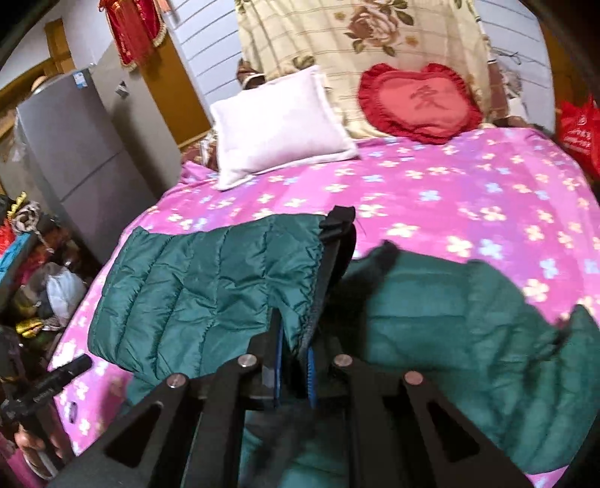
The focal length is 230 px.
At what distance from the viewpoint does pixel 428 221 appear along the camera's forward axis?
11.77 inches

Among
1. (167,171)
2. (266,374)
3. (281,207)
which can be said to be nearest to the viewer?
(266,374)

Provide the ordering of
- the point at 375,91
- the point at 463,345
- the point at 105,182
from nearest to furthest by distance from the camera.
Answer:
the point at 463,345
the point at 375,91
the point at 105,182

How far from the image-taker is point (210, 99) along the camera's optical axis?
0.94 meters

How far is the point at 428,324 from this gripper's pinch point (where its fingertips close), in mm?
137

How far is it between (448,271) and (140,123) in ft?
5.99

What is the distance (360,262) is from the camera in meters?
0.25

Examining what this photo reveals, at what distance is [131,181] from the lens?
43.11 inches

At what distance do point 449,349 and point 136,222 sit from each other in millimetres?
841

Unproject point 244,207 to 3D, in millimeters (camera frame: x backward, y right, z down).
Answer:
(-505, -102, -110)

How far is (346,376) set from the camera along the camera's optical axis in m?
0.07

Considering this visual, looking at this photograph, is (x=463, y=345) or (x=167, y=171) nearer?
(x=463, y=345)

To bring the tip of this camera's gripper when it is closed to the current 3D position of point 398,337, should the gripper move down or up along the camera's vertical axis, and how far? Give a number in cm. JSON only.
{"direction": "down", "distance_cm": 3.6}

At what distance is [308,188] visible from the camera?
481 mm

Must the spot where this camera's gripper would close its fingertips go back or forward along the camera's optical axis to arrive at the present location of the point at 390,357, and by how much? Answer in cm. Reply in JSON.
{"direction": "forward", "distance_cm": 4.3}

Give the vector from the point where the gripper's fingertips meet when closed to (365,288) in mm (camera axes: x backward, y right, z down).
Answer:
(-97, 77, -4)

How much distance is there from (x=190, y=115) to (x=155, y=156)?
1.817 ft

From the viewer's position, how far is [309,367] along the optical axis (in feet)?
0.26

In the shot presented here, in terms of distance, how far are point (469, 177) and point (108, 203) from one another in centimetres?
153.0

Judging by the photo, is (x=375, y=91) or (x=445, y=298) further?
(x=375, y=91)

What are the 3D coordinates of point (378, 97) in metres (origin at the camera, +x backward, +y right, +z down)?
(-0.601, 0.303, -0.543)

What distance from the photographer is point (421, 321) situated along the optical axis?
0.18 m

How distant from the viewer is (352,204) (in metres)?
0.39

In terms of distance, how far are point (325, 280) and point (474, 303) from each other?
172 mm

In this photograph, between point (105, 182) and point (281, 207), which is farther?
point (105, 182)

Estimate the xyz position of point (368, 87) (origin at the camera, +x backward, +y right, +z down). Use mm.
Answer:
(-609, 274, -590)

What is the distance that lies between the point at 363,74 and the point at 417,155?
16.00 inches
